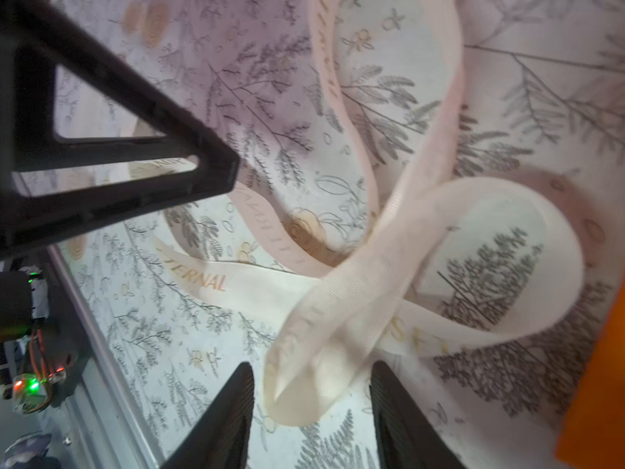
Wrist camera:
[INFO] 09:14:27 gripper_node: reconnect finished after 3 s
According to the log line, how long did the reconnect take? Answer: The reconnect took 3 s.
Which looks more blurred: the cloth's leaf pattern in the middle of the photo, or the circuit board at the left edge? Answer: The circuit board at the left edge looks more blurred.
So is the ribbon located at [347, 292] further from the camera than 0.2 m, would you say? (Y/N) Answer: N
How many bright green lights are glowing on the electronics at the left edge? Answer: There is one bright green light glowing there.
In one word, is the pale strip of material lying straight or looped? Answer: Looped
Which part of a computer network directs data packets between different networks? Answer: A router
